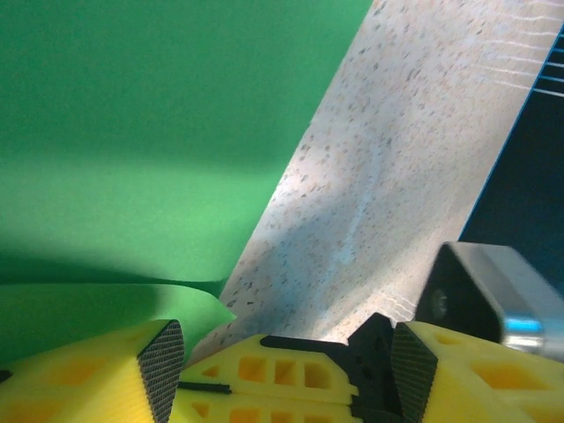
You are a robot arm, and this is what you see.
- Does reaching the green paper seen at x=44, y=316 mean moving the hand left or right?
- left
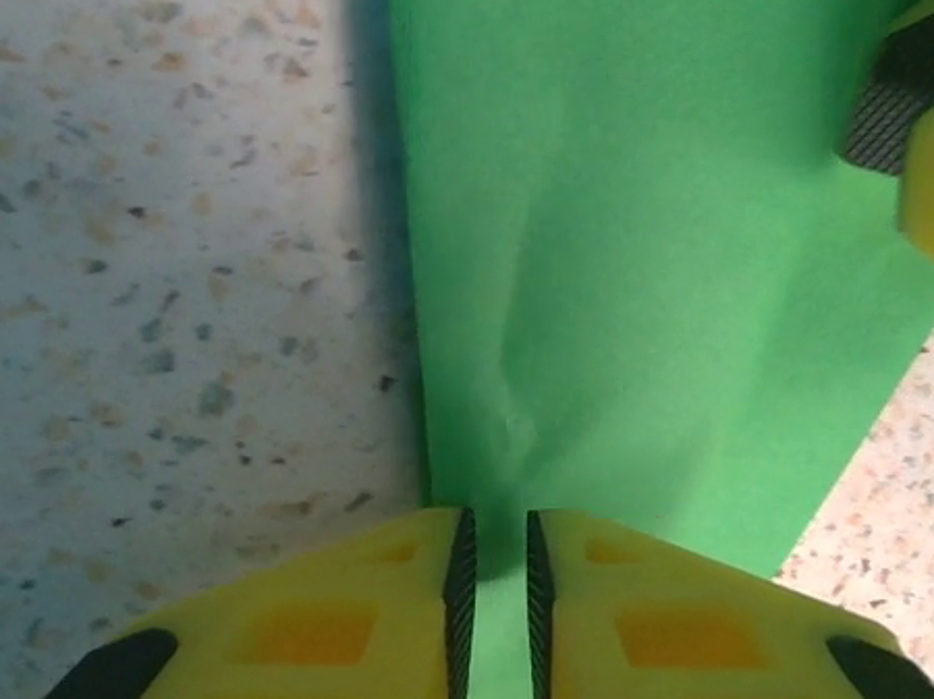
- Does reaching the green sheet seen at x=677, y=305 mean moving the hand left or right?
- right
